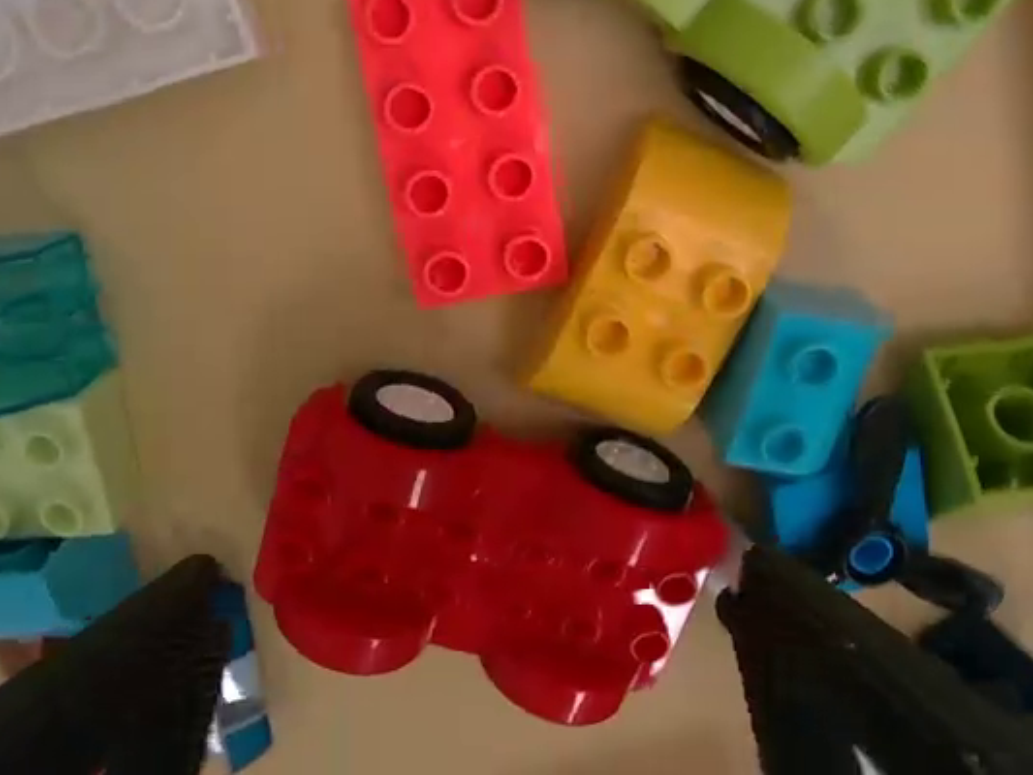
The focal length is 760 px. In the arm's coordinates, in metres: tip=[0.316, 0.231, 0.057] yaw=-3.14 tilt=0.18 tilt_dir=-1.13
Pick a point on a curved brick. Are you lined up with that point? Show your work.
Curved brick: pixel (657, 274)
Going straight down, the gripper lands at: (510, 369)
Gap right in the image ≈ 0.029 m
Gap up in the image ≈ 0.027 m
Image right, in the arm's axes = (cos(yaw), sin(yaw)) = (cos(-3.14), sin(-3.14)) = (-1.000, -0.002)
Image up, in the arm's axes = (-sin(yaw), cos(yaw)) = (0.002, -1.000)
Move = gap right * image right + gap up * image up = 0.029 * (-1.000, -0.002) + 0.027 * (0.002, -1.000) = (-0.029, -0.027) m
Goal = tip + move = (0.316, 0.231) + (-0.029, -0.027) = (0.287, 0.204) m
Length of the move = sqrt((-0.029)^2 + (-0.027)^2) = 0.040 m
Lined up (within 0.02 m)? 0.040 >= 0.02, so no
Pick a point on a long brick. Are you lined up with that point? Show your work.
Long brick: pixel (460, 136)
Going straight down, the gripper lands at: (510, 369)
Gap right in the image ≈ -0.009 m
Gap up in the image ≈ 0.052 m
Image right, in the arm's axes = (cos(yaw), sin(yaw)) = (cos(-3.14), sin(-3.14)) = (-1.000, -0.002)
Image up, in the arm's axes = (-sin(yaw), cos(yaw)) = (0.002, -1.000)
Move = gap right * image right + gap up * image up = -0.009 * (-1.000, -0.002) + 0.052 * (0.002, -1.000) = (0.009, -0.052) m
Goal = tip + move = (0.316, 0.231) + (0.009, -0.052) = (0.325, 0.179) m
Length of the move = sqrt(0.009^2 + (-0.052)^2) = 0.053 m
Lined up (within 0.02 m)? 0.053 >= 0.02, so no
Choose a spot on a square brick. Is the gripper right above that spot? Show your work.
Square brick: pixel (39, 456)
Going straight down, the gripper lands at: (510, 369)
Gap right in the image ≈ -0.099 m
Gap up in the image ≈ -0.014 m
Image right, in the arm's axes = (cos(yaw), sin(yaw)) = (cos(-3.14), sin(-3.14)) = (-1.000, -0.002)
Image up, in the arm's axes = (-sin(yaw), cos(yaw)) = (0.002, -1.000)
Move = gap right * image right + gap up * image up = -0.099 * (-1.000, -0.002) + (-0.014) * (0.002, -1.000) = (0.099, 0.014) m
Goal = tip + move = (0.316, 0.231) + (0.099, 0.014) = (0.415, 0.245) m
Length of the move = sqrt(0.099^2 + 0.014^2) = 0.100 m
Lined up (within 0.02 m)? 0.100 >= 0.02, so no
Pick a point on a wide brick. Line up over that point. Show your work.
Wide brick: pixel (66, 8)
Going straight down, the gripper lands at: (510, 369)
Gap right in the image ≈ -0.080 m
Gap up in the image ≈ 0.075 m
Image right, in the arm's axes = (cos(yaw), sin(yaw)) = (cos(-3.14), sin(-3.14)) = (-1.000, -0.002)
Image up, in the arm's axes = (-sin(yaw), cos(yaw)) = (0.002, -1.000)
Move = gap right * image right + gap up * image up = -0.080 * (-1.000, -0.002) + 0.075 * (0.002, -1.000) = (0.080, -0.075) m
Goal = tip + move = (0.316, 0.231) + (0.080, -0.075) = (0.396, 0.156) m
Length of the move = sqrt(0.080^2 + (-0.075)^2) = 0.110 m
Already lined up (within 0.02 m)? 0.110 >= 0.02, so no
